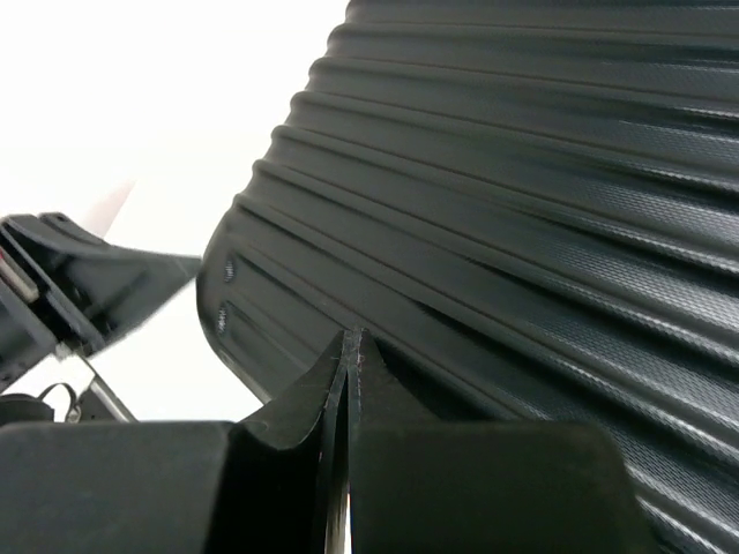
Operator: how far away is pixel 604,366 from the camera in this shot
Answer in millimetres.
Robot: Depth: 103 mm.
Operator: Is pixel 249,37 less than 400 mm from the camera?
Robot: no
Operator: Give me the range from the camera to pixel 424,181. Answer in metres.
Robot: 0.149 m from the camera.
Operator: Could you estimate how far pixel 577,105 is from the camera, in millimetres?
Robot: 127 mm.
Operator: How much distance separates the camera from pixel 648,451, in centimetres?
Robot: Around 9.3 cm.
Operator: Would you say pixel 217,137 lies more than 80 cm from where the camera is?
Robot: no
